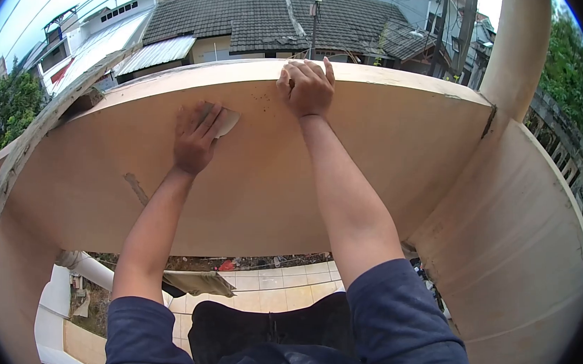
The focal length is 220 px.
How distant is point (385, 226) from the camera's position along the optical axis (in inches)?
10.11

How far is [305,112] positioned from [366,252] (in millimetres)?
287

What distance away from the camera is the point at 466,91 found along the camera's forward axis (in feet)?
1.692

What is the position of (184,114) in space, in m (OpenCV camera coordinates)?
(-0.228, -0.144, 0.402)

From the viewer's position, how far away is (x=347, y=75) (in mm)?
428

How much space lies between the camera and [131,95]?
0.375 metres

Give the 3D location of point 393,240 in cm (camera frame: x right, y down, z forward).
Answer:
(13.3, 7.7, 25.0)

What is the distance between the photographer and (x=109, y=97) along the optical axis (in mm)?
381

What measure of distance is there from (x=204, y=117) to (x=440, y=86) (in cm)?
65.4

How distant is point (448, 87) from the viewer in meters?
0.495

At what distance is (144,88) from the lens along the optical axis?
39.5 centimetres

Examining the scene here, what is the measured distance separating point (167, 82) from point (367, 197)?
1.587 ft

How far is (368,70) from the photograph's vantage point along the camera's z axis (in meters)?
0.477

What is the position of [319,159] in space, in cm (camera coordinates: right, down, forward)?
(4.7, -3.8, 36.1)

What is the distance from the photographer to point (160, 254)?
0.305m
